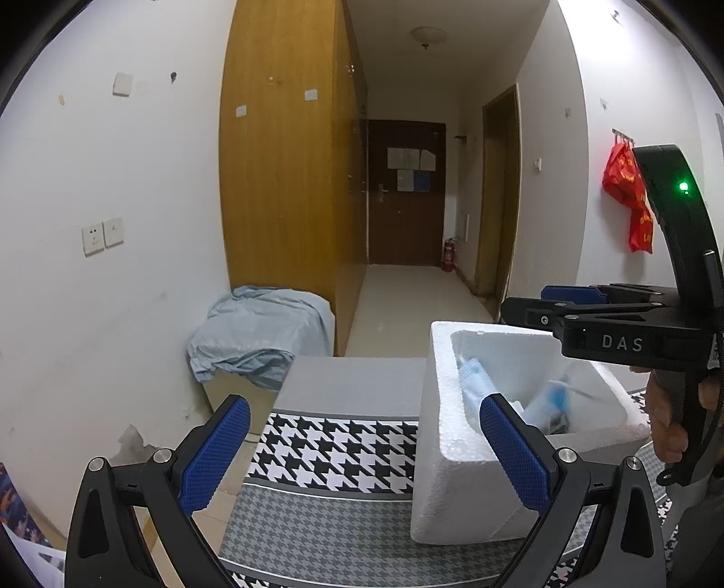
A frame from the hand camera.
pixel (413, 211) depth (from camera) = 137.7 in
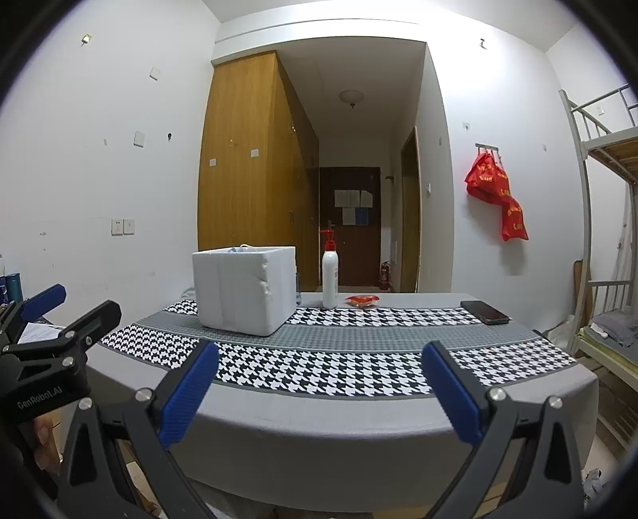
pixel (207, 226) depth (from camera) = 67.1 in
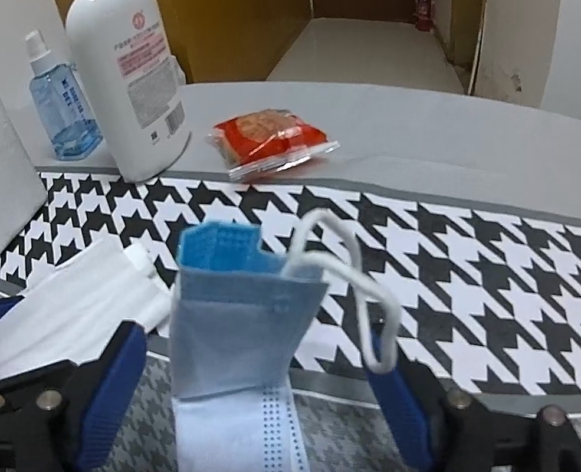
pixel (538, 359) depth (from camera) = 5.3 in
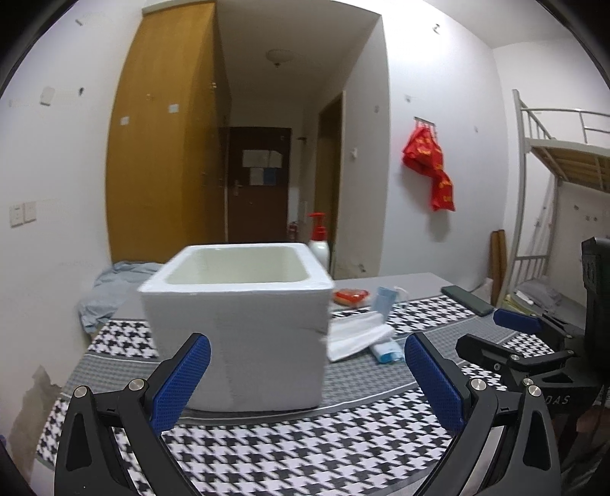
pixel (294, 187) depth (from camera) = 148.0 in
